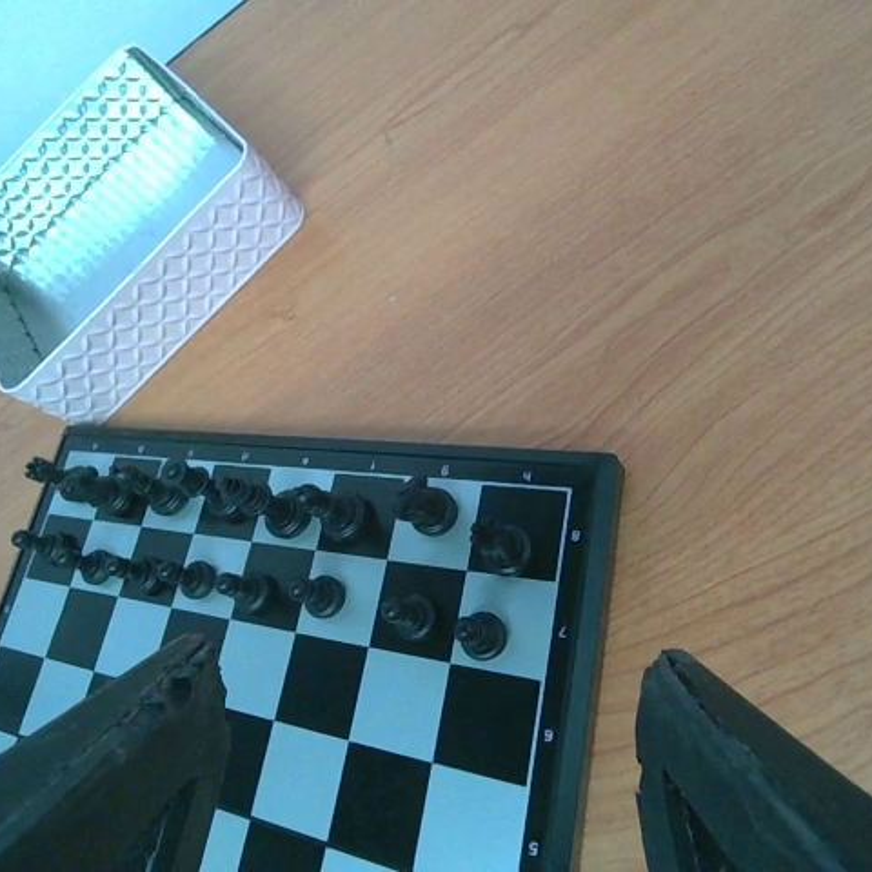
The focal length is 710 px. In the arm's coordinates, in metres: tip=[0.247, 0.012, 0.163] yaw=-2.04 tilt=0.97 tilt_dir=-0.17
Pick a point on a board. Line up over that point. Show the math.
Board: pixel (389, 753)
Going straight down, the gripper lands at: (632, 720)
Offset right in the picture ≈ -0.077 m
Offset up in the picture ≈ -0.010 m
Picture right, in the arm's axes = (cos(yaw), sin(yaw)) = (cos(-2.04), sin(-2.04)) = (-0.452, -0.892)
Picture up, in the arm's axes = (-sin(yaw), cos(yaw)) = (0.892, -0.452)
Move = offset right × picture right + offset up × picture up = -0.077 × (-0.452, -0.892) + (-0.010) × (0.892, -0.452) = (0.026, 0.073) m
Target = tip + move = (0.247, 0.012) + (0.026, 0.073) = (0.273, 0.085) m
Distance to move = √(0.026² + 0.073²) = 0.077 m
Lined up to begin with (within 0.02 m)? 0.077 ≥ 0.02, so no
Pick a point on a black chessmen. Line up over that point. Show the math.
Black chessmen: pixel (426, 507)
Going straight down, the gripper lands at: (632, 720)
Offset right in the picture ≈ -0.056 m
Offset up in the picture ≈ 0.068 m
Picture right, in the arm's axes = (cos(yaw), sin(yaw)) = (cos(-2.04), sin(-2.04)) = (-0.452, -0.892)
Picture up, in the arm's axes = (-sin(yaw), cos(yaw)) = (0.892, -0.452)
Move = offset right × picture right + offset up × picture up = -0.056 × (-0.452, -0.892) + 0.068 × (0.892, -0.452) = (0.086, 0.019) m
Target = tip + move = (0.247, 0.012) + (0.086, 0.019) = (0.333, 0.031) m
Distance to move = √(0.086² + 0.019²) = 0.088 m
Lined up to begin with (within 0.02 m)? 0.088 ≥ 0.02, so no
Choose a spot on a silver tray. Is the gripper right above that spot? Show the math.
Silver tray: pixel (135, 209)
Going straight down, the gripper lands at: (632, 720)
Offset right in the picture ≈ -0.266 m
Offset up in the picture ≈ 0.297 m
Picture right, in the arm's axes = (cos(yaw), sin(yaw)) = (cos(-2.04), sin(-2.04)) = (-0.452, -0.892)
Picture up, in the arm's axes = (-sin(yaw), cos(yaw)) = (0.892, -0.452)
Move = offset right × picture right + offset up × picture up = -0.266 × (-0.452, -0.892) + 0.297 × (0.892, -0.452) = (0.385, 0.103) m
Target = tip + move = (0.247, 0.012) + (0.385, 0.103) = (0.632, 0.115) m
Distance to move = √(0.385² + 0.103²) = 0.399 m
Lined up (within 0.02 m)? 0.399 ≥ 0.02, so no
